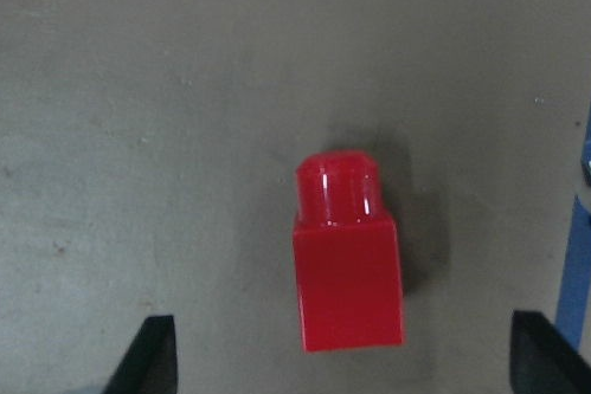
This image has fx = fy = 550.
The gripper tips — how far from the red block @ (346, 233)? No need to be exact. 1 inch
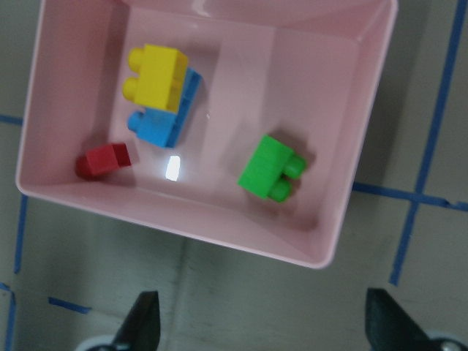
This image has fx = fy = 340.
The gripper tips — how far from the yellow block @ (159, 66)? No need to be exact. 10 inches
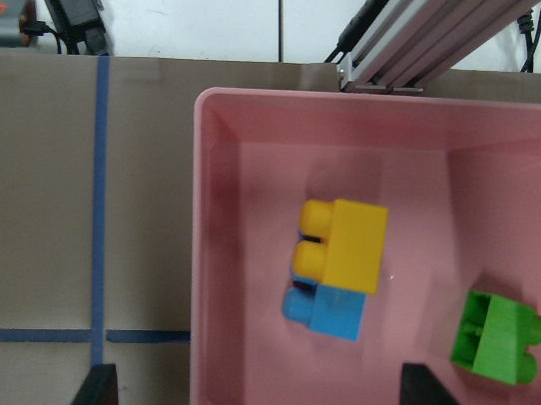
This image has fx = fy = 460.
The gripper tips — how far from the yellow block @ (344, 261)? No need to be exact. 7 inches
